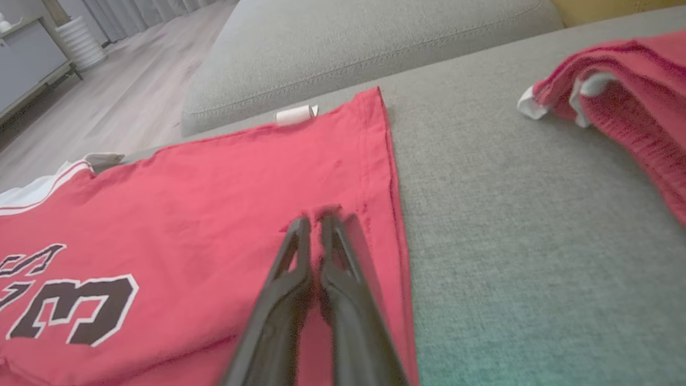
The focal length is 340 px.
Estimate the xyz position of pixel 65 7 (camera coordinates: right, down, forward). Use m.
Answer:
(-2.443, -1.647, 2.724)

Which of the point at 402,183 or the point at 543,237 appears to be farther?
the point at 402,183

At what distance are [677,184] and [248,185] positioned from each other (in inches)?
7.76

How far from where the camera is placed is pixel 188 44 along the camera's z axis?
2.241 m

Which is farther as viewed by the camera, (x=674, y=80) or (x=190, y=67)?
(x=190, y=67)

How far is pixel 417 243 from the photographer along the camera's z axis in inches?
5.95

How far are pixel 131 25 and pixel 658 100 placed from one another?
4.175 metres

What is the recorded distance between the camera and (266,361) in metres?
0.060

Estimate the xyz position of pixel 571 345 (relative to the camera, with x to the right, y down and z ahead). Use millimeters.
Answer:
(73, 49, 112)

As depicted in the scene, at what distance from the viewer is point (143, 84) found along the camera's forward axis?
1851 mm

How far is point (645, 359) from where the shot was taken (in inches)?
4.14

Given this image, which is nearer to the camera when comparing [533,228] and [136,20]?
[533,228]

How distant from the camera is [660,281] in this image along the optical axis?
12.0 cm

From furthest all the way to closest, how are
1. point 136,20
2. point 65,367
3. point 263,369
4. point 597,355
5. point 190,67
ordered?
point 136,20 > point 190,67 > point 65,367 > point 597,355 > point 263,369

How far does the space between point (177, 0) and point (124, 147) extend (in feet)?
8.538

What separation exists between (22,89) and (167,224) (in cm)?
266.5

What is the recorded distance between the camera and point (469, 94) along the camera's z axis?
0.778ft

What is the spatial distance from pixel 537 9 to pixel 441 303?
1.481ft

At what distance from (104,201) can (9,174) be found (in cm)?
183.7

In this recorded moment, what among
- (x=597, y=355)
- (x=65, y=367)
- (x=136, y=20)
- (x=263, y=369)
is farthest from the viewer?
(x=136, y=20)

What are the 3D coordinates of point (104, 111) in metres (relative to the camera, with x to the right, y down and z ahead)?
(-1.278, -0.438, 1.698)

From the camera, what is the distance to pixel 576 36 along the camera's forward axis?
0.284 m

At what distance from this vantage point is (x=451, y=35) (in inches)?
16.73
